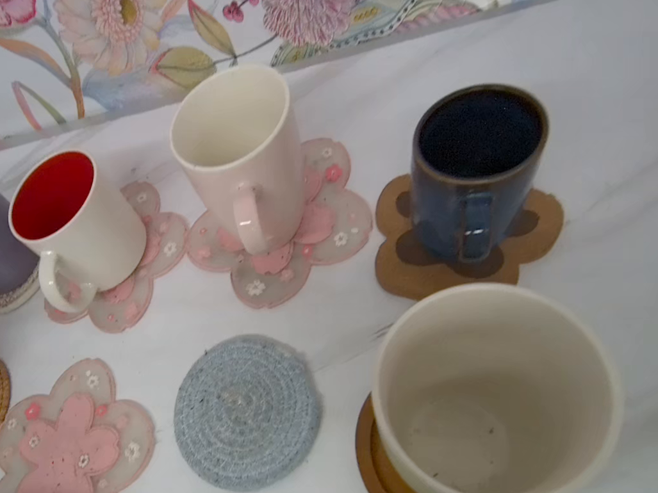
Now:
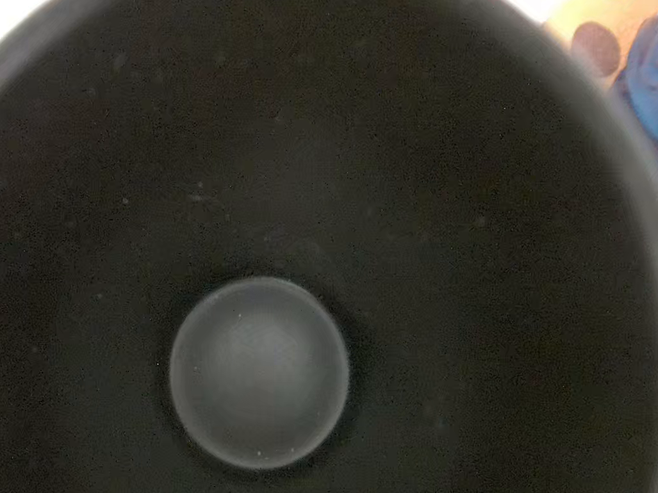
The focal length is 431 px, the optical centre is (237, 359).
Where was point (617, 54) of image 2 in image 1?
hidden
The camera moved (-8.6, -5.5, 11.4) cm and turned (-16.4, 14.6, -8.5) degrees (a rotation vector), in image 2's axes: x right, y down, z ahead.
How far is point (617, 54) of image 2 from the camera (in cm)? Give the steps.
Same point in image 1: hidden, so can't triangulate
Depth by eye ≈ 18.7 cm
